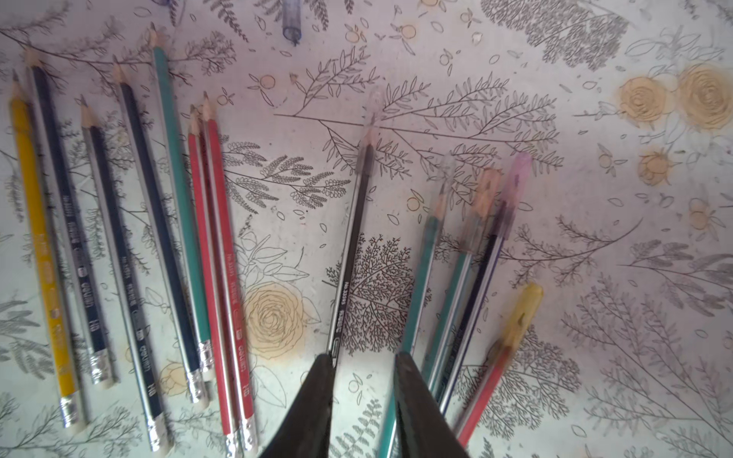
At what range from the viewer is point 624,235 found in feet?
0.498

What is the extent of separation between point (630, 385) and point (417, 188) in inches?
6.28

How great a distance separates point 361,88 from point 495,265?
12.1cm

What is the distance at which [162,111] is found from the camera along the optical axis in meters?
0.142

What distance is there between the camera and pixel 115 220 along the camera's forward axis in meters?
0.139

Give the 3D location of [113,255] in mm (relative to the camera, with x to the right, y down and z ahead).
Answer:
(-131, 15, 135)

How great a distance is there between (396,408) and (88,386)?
0.542 feet

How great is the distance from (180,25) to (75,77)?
65mm

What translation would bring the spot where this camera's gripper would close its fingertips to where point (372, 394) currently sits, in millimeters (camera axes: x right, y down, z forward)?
(5, 36, 46)

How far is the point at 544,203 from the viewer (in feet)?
0.496

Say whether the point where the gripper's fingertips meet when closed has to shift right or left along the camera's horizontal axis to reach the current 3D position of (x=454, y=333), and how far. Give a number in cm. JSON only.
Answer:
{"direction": "right", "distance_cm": 5.1}

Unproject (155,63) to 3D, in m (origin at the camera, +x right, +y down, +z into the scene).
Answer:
(-0.116, -0.085, 0.145)

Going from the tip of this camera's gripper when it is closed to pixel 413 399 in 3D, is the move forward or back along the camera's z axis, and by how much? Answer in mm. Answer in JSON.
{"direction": "back", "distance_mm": 24}

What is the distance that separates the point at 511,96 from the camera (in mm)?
154

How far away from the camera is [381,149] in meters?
0.150

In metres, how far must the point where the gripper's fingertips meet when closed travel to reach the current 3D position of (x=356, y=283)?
0.053

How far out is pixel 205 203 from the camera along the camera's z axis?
138 mm

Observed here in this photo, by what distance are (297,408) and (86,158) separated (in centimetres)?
17.6

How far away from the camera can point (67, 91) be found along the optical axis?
5.75 inches

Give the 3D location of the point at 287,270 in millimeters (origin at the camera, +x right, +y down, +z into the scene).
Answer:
(-42, 23, 144)

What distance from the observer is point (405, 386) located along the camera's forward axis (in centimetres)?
7.7

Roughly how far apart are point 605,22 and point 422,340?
0.215 m
